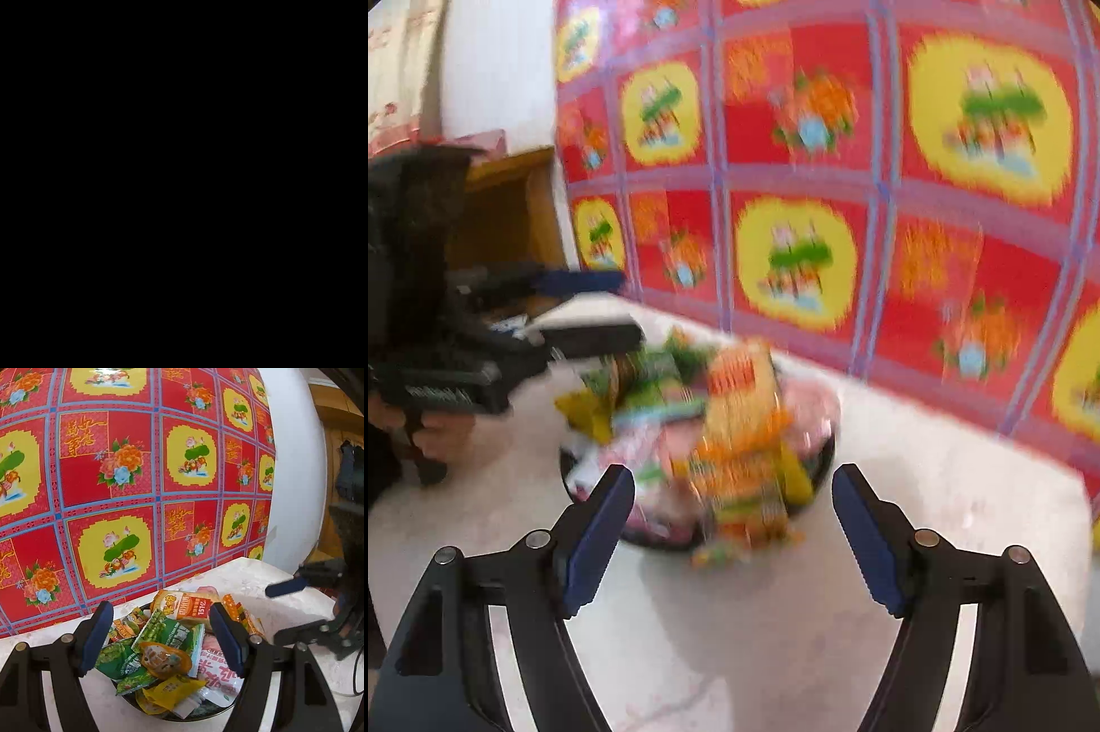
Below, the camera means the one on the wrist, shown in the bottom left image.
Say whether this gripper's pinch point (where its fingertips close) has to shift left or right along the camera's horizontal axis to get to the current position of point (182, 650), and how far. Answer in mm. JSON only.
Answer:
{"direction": "right", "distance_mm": 19}

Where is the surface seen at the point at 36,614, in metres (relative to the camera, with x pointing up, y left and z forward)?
(-0.099, 0.222, 0.179)

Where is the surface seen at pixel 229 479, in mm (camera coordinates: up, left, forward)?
(151, -105, 339)

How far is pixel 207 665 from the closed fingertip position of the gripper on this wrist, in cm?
7.5

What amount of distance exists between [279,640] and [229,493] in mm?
311

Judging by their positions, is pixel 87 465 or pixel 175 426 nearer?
pixel 87 465

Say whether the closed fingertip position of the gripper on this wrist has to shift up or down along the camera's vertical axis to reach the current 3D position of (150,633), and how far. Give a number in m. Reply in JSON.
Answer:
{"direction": "down", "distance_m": 0.034}

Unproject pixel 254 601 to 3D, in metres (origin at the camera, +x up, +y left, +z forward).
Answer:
(-0.086, -0.127, 0.266)

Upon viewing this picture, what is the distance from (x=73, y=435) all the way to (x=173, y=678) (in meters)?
0.281

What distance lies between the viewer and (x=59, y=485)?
0.158 metres

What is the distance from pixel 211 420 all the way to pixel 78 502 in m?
0.280

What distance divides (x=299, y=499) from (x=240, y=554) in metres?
0.594

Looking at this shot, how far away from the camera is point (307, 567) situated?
184mm

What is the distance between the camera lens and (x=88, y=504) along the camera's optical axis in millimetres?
192

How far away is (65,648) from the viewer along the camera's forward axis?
0.186 feet

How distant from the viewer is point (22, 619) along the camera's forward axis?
161 mm

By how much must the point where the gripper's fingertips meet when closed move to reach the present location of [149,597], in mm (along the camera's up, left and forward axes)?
(-40, 38, 155)

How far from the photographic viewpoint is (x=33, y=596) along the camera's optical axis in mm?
171

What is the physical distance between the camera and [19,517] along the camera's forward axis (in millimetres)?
134

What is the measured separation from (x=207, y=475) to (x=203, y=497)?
45 mm

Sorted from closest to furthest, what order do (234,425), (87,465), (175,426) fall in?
1. (87,465)
2. (175,426)
3. (234,425)

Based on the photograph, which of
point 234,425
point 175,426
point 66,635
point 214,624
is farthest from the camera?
point 234,425

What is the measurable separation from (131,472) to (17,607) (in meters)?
0.267

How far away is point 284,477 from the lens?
1.711 feet

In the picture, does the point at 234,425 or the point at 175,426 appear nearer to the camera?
the point at 175,426

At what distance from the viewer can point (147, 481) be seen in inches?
9.21
